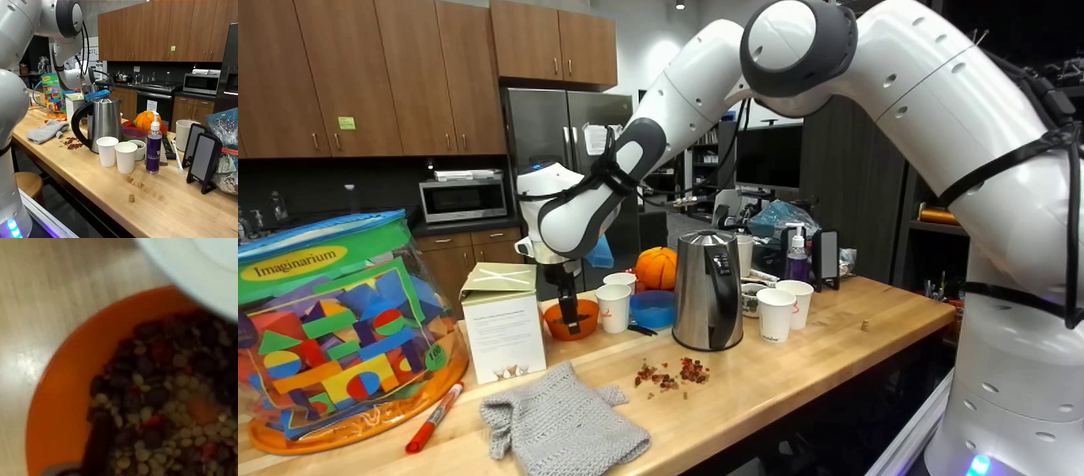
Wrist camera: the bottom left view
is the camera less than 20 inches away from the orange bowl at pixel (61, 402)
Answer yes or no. Yes
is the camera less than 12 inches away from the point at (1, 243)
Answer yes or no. Yes
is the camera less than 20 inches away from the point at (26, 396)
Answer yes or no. Yes
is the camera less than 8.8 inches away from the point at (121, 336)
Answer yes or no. Yes
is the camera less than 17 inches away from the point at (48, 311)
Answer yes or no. Yes
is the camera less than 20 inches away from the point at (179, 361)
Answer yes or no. Yes
